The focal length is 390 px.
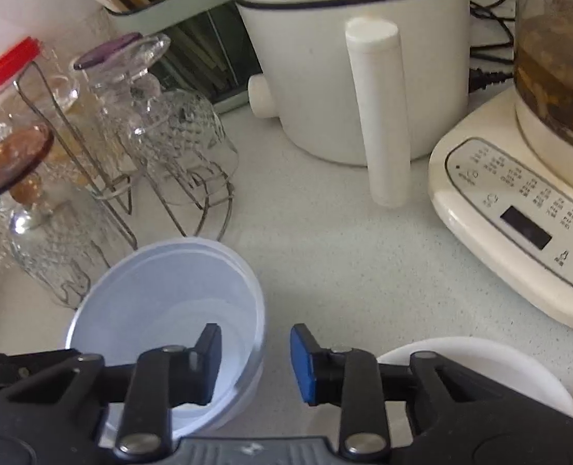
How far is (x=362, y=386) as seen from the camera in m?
0.078

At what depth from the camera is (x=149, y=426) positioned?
0.058 metres

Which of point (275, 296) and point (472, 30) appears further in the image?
point (472, 30)

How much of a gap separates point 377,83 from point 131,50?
16.0 centimetres

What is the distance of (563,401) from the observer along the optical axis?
0.110 m

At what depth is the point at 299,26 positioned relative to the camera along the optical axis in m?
0.200

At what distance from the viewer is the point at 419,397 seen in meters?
0.077

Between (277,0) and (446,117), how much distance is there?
0.138 m

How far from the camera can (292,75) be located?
0.243 metres

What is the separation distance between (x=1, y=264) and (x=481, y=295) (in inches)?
17.13

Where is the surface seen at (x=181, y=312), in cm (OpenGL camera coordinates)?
(-5.7, -4.3, -20.0)

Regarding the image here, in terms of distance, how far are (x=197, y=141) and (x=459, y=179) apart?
0.165 metres

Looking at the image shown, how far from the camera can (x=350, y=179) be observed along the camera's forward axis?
10.97 inches

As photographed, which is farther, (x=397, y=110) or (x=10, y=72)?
(x=10, y=72)

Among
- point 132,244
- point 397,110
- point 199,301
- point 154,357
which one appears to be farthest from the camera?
point 132,244

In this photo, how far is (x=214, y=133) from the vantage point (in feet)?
0.812

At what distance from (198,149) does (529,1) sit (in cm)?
22.8

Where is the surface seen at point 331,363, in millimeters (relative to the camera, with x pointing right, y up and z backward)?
(12, -35, -98)

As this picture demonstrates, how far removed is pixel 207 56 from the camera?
1.100 feet

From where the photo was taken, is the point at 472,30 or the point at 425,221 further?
the point at 472,30

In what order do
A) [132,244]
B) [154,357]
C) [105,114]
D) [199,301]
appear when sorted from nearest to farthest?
[154,357] → [199,301] → [105,114] → [132,244]

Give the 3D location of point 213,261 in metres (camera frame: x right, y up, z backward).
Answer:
(-0.035, -0.014, -0.185)

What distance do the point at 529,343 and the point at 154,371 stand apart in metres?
0.189
